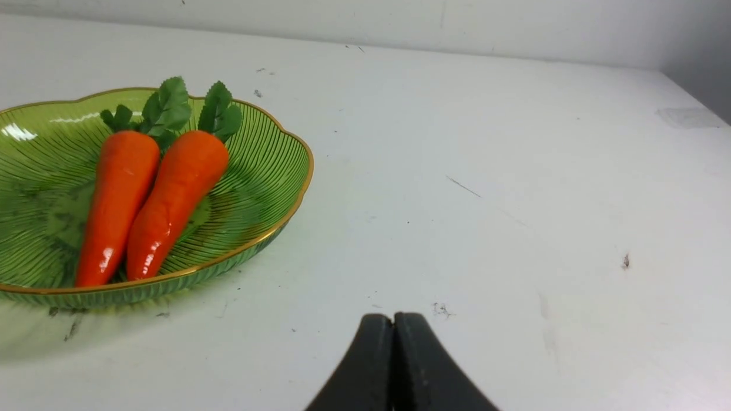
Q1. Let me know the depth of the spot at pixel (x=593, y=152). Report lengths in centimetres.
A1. 52.2 centimetres

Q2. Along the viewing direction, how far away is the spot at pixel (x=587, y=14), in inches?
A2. 27.6 inches

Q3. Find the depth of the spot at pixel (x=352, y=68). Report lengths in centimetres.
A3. 67.7 centimetres

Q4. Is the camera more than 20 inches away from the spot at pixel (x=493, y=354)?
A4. no

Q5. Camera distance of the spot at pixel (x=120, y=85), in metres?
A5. 0.563 metres

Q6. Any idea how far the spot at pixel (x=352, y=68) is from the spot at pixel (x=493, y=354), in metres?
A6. 0.459 metres

